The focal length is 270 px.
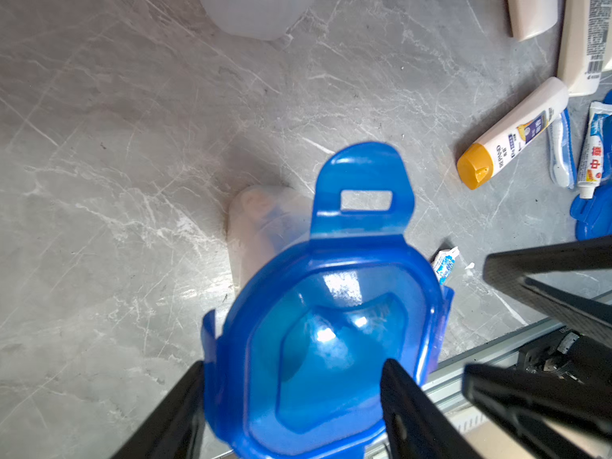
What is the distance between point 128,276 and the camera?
0.197 metres

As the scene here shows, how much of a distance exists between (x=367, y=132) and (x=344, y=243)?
7.06 inches

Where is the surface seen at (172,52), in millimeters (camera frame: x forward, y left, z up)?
(169, 87, 107)

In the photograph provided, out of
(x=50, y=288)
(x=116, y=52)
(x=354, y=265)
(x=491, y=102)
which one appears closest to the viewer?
(x=354, y=265)

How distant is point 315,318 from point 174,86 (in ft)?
0.568

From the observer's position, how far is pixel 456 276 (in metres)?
0.324

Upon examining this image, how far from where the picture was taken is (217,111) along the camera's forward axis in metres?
0.187

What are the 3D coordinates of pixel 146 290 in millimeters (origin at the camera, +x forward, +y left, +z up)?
(204, 124, -44)

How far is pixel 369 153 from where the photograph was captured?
74mm

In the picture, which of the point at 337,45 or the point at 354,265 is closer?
the point at 354,265

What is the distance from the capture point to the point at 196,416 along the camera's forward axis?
80mm

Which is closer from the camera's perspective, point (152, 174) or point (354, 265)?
point (354, 265)

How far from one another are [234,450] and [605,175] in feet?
1.641

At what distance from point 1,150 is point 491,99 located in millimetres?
391

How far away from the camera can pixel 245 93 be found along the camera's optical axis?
19.0 cm

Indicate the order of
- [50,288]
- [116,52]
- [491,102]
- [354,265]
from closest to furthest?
[354,265] < [116,52] < [50,288] < [491,102]

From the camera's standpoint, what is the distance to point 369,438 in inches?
4.10

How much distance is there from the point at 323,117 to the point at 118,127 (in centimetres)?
14.6

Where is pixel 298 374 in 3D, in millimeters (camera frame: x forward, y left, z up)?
(84, 3, -42)

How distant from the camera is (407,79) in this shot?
232mm

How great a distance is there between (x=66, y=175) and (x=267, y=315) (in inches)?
7.08

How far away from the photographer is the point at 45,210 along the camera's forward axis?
0.551 ft

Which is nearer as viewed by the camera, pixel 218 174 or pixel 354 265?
pixel 354 265
